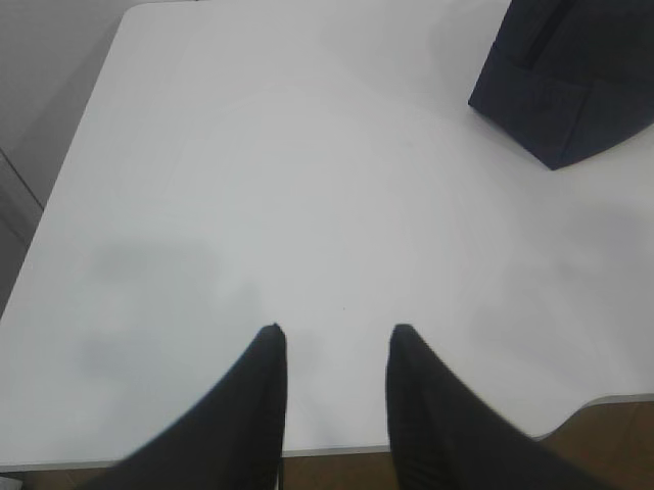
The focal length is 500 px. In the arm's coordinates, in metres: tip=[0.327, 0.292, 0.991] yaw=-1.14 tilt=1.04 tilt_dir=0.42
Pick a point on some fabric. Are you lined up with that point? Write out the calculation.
Fabric: pixel (566, 81)
Spot straight below the gripper: below the picture
Offset right in the picture ≈ 0.199 m
Offset up in the picture ≈ 0.321 m
Picture right, in the arm's axes = (cos(yaw), sin(yaw)) = (cos(-1.14), sin(-1.14)) = (0.418, -0.909)
Picture up, in the arm's axes = (-sin(yaw), cos(yaw)) = (0.909, 0.418)
Move = offset right * picture right + offset up * picture up = 0.199 * (0.418, -0.909) + 0.321 * (0.909, 0.418) = (0.375, -0.047) m
New position = tip + move = (0.327, 0.292) + (0.375, -0.047) = (0.702, 0.245) m
Length of the move = sqrt(0.375^2 + (-0.047)^2) = 0.378 m
Lined up (within 0.02 m)? 0.378 >= 0.02, so no
